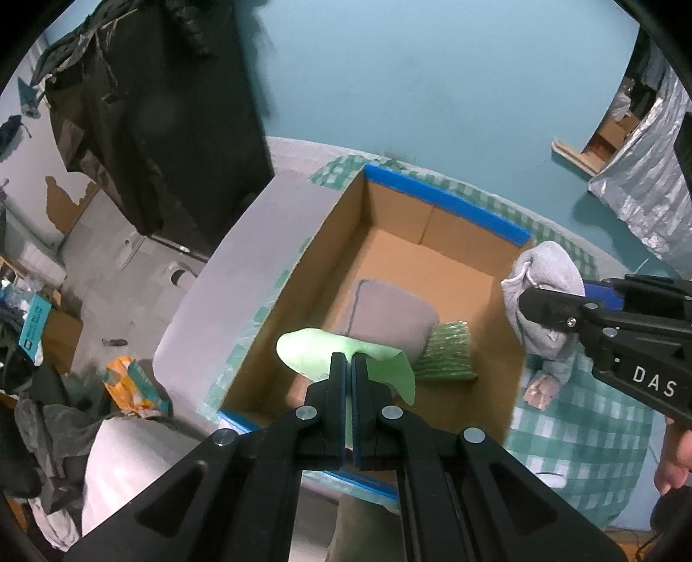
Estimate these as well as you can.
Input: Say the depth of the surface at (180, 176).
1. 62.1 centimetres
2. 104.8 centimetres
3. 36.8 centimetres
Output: 1. 62.1 centimetres
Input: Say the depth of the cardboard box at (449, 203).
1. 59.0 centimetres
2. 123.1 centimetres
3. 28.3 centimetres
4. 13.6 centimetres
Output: 3. 28.3 centimetres
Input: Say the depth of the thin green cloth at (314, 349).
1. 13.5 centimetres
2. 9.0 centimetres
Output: 1. 13.5 centimetres
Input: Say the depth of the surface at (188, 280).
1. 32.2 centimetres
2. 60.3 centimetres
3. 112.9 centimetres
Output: 3. 112.9 centimetres
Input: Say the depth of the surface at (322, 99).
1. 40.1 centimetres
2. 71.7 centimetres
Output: 2. 71.7 centimetres
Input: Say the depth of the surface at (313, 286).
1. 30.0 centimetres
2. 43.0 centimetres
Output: 1. 30.0 centimetres
